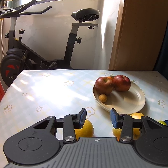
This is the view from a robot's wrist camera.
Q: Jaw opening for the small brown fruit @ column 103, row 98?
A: 2.9 cm
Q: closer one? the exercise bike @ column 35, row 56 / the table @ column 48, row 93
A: The table
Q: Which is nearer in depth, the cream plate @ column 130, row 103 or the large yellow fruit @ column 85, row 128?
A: The large yellow fruit
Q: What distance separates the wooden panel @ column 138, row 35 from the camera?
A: 43.7 cm
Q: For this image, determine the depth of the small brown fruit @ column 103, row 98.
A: 31.5 cm
